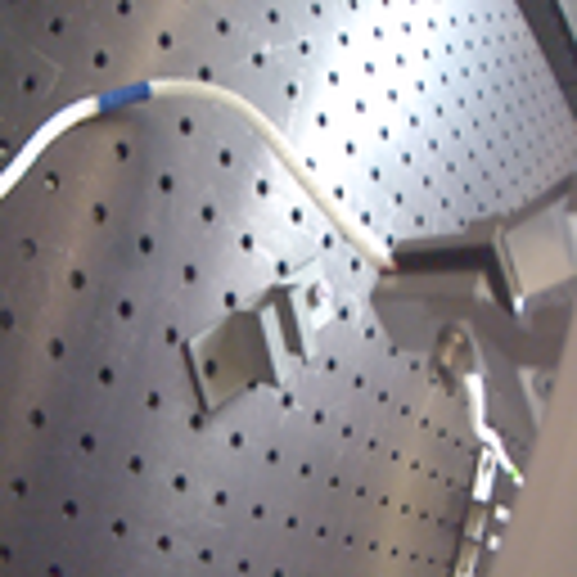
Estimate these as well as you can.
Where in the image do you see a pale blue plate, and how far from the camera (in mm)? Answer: Not in frame.
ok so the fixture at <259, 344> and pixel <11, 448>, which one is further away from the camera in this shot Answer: The fixture at <259, 344>.
